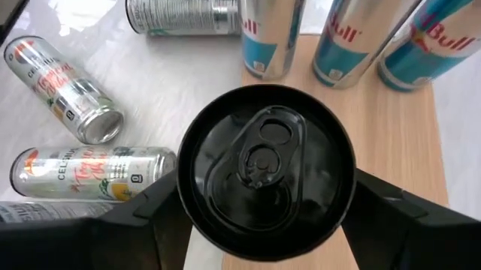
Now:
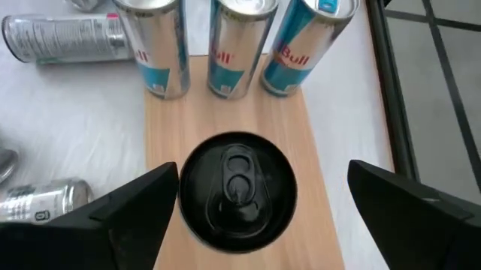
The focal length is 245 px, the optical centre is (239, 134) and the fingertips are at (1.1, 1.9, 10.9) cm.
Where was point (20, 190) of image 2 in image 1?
[122, 150]
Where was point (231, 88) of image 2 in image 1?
[342, 74]
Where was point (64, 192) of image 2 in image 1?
[156, 160]
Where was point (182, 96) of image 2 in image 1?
[281, 78]
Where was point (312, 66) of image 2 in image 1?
[469, 53]
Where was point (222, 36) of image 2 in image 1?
[352, 7]
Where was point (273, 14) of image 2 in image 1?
out of view
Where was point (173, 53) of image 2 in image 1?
[286, 26]
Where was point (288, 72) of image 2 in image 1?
[427, 60]
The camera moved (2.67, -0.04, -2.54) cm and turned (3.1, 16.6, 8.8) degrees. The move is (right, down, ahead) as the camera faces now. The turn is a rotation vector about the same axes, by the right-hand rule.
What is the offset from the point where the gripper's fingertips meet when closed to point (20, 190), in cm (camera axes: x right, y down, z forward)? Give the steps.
Same point in image 1: (122, 150)
Lens distortion: small
Corrected for the turn = (122, 150) rotated by (-3.1, -16.6, -8.8) degrees = (23, 196)
Parallax in y = 196 - 190 = 6 px, too small to triangulate
Estimated depth ≈ 22.6 cm
Right of the camera ≈ -20.4 cm
Down from the camera ≈ 5.2 cm
From the fingertips = (right, down, depth) - fingertips = (-20.4, 5.2, 22.6) - (1.1, 1.9, 10.9) = (-21.5, 3.3, 11.7) cm
Would closing now pinch that exact spot? no
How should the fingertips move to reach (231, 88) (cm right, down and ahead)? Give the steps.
Same point in image 1: (342, 74)
Lens distortion: small
Corrected for the turn = (342, 74) rotated by (-3.1, -16.6, -8.8) degrees = (257, 83)
Parallax in x = 257 - 231 = 26 px
Pixels from centre = 257 - 239 = 18 px
Depth = (focal length · move right - pixels from centre · move ahead) / parallax = (245 · 2.67 - 18 · (-2.54)) / 26 = (654.15 - (-45.72)) / 26 = 699.87 / 26 = 26.9 cm
Right of the camera = (x - centre x) · depth / focal length = (231 - 239) · 26.9 / 245 = -0.9 cm
Down from the camera = (y - centre y) · depth / focal length = (88 - 134) · 26.9 / 245 = -5.1 cm
From the fingertips = (right, down, depth) - fingertips = (-0.9, -5.1, 26.9) - (1.1, 1.9, 10.9) = (-2.0, -7.0, 16.0) cm
Would closing now pinch that exact spot? no
